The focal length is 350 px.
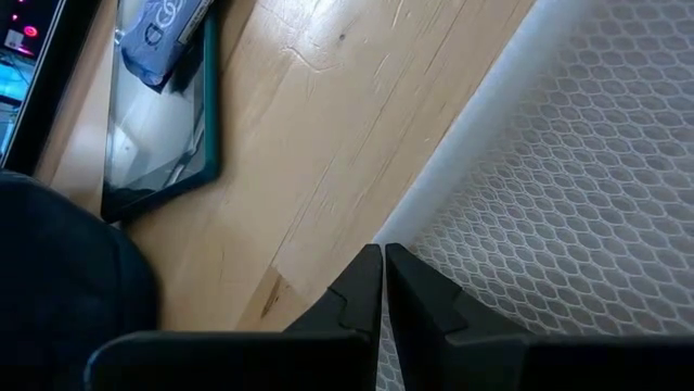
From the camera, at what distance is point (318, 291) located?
0.113 metres

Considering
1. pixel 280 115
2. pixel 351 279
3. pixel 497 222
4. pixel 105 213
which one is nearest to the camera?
pixel 351 279

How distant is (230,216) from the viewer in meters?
0.145

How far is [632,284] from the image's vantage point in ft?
0.260

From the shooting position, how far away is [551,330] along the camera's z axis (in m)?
0.084

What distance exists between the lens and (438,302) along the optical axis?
0.068 metres

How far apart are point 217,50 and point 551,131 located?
0.477 feet

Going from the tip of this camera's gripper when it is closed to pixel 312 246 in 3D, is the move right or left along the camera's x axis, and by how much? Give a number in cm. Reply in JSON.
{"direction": "left", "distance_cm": 2.2}

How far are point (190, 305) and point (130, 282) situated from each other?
0.036 metres

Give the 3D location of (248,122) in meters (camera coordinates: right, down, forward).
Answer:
(-0.042, -0.031, 0.145)

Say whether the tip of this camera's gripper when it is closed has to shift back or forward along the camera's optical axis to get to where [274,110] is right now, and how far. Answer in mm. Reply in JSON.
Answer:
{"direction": "forward", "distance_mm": 26}

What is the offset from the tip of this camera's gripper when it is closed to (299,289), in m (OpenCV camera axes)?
(-0.027, 0.011, 0.008)

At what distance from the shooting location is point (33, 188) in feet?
0.542

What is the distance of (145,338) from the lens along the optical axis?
0.033 metres

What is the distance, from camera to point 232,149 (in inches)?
5.87

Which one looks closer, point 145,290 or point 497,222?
point 497,222

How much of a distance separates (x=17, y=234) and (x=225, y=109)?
0.105 m

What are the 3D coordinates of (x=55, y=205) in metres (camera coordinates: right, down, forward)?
(-0.141, 0.004, 0.167)

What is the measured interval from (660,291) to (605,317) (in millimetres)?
12

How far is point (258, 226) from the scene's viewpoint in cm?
13.4

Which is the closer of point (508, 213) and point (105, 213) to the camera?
point (508, 213)

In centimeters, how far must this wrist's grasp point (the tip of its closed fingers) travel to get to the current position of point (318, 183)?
3.3

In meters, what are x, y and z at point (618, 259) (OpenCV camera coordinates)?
(0.063, 0.014, 0.082)

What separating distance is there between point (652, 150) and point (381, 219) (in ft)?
0.224

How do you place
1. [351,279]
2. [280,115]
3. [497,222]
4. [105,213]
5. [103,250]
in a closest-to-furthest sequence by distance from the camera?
[351,279] < [497,222] < [280,115] < [103,250] < [105,213]

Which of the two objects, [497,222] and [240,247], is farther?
[240,247]

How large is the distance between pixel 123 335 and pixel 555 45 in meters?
0.200
